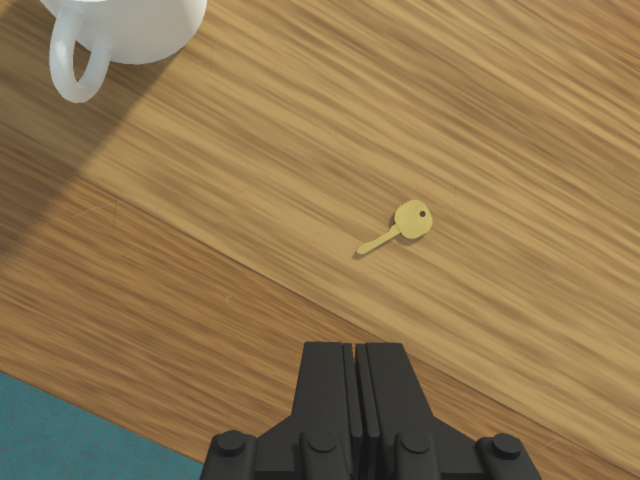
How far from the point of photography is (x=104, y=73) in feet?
0.930

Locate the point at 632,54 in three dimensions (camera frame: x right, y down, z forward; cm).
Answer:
(20.9, -12.4, 34.2)

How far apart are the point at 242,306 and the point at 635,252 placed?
0.261 metres

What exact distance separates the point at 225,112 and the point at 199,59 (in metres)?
0.035

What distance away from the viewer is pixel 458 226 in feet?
1.074

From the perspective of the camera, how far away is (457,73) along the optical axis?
0.328 metres

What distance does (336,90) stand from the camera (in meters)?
0.319

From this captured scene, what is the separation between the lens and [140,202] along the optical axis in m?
0.305

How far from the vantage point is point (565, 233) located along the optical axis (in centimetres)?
33.5

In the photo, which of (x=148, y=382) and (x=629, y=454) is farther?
(x=629, y=454)

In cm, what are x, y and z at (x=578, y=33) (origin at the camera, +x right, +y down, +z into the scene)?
(17.1, -13.6, 33.8)

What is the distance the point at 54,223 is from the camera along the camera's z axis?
0.986ft

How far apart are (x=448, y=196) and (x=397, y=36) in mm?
106

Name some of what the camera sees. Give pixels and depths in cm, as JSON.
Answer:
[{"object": "key", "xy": [404, 224], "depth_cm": 32.0}]

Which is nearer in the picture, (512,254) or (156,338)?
(156,338)

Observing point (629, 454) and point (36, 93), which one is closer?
point (36, 93)

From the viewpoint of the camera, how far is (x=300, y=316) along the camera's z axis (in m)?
0.316

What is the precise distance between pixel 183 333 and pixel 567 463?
0.860 ft
